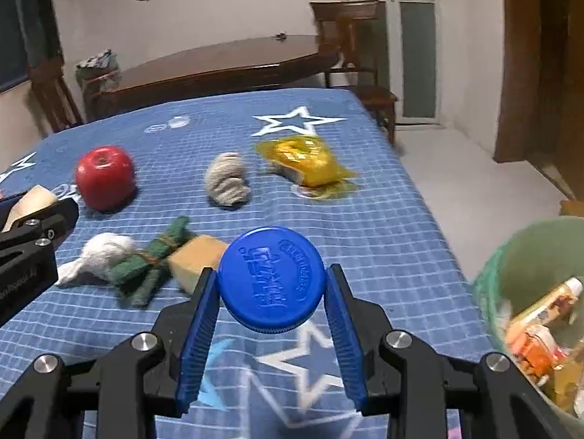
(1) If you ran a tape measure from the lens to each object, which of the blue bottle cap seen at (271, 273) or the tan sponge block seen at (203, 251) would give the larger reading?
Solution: the tan sponge block
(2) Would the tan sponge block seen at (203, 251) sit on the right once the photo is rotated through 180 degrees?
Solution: yes
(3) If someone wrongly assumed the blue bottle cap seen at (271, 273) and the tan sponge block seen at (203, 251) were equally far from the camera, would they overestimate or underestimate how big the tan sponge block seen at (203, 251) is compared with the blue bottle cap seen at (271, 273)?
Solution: underestimate
